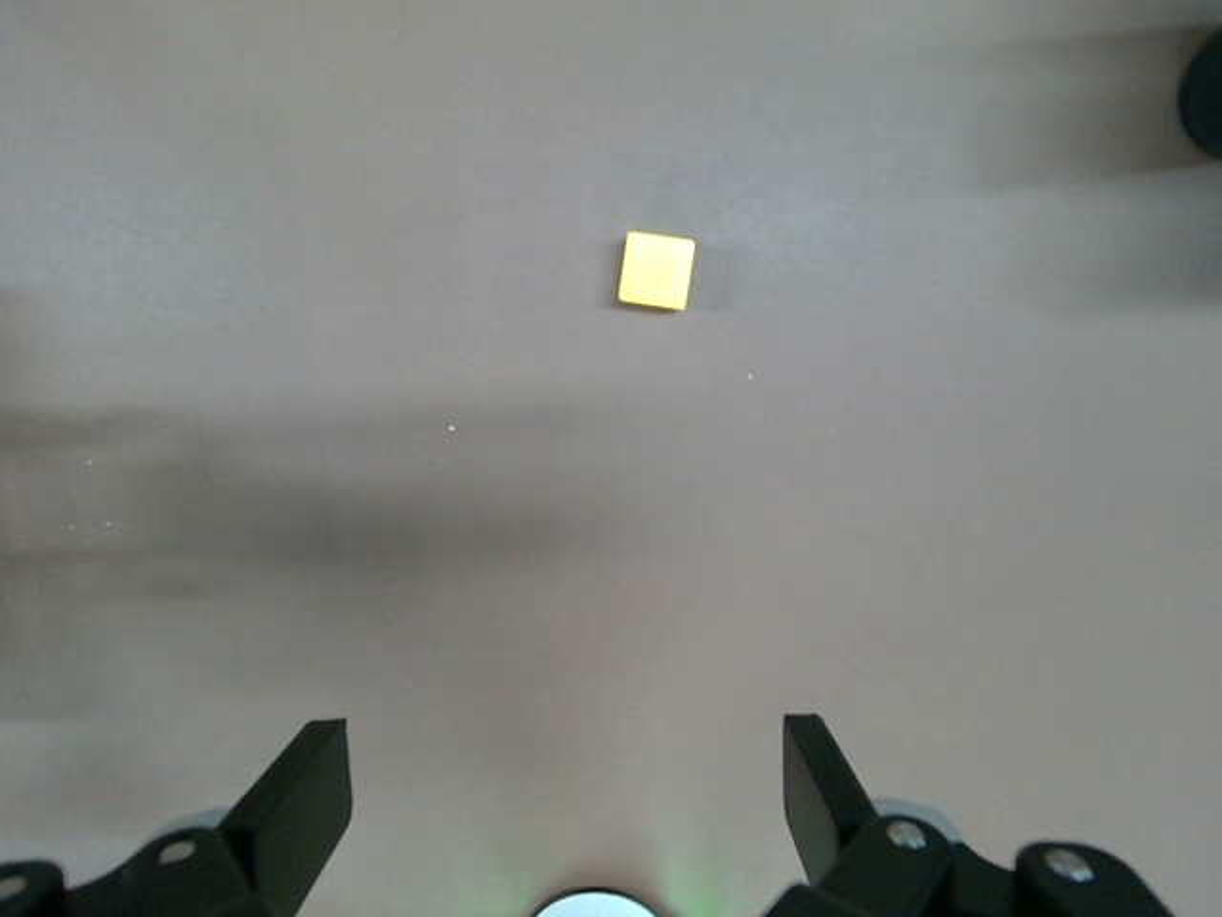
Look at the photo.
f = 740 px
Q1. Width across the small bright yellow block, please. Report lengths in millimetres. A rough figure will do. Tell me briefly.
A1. Width-wise, the small bright yellow block comes in at 49 mm.

